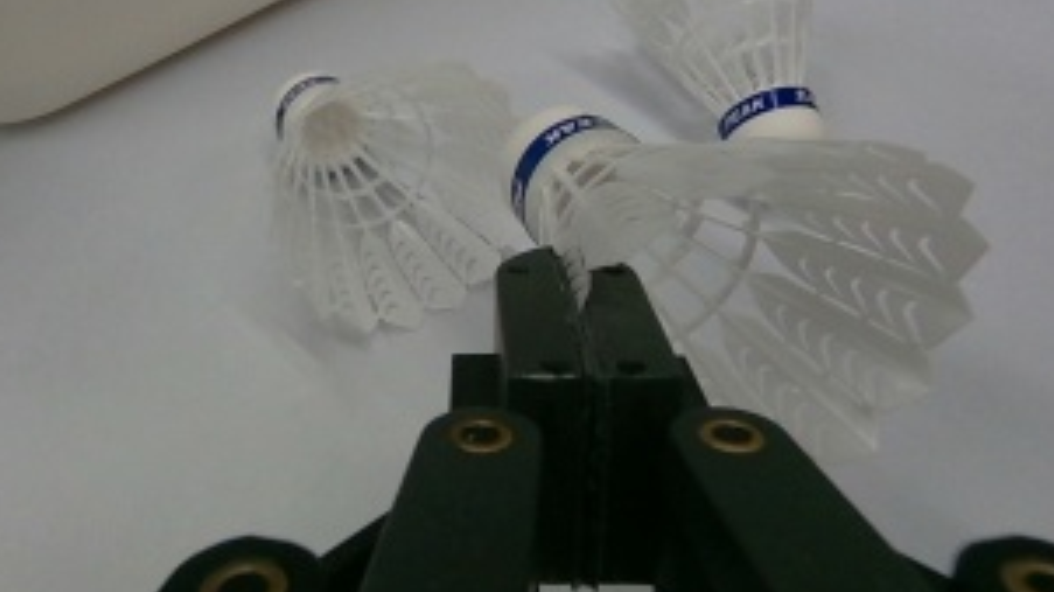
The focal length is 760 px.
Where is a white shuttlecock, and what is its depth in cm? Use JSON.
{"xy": [393, 229], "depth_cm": 20.0}
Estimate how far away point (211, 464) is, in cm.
16.4
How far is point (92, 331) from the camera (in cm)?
18.7
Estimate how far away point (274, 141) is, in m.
0.23
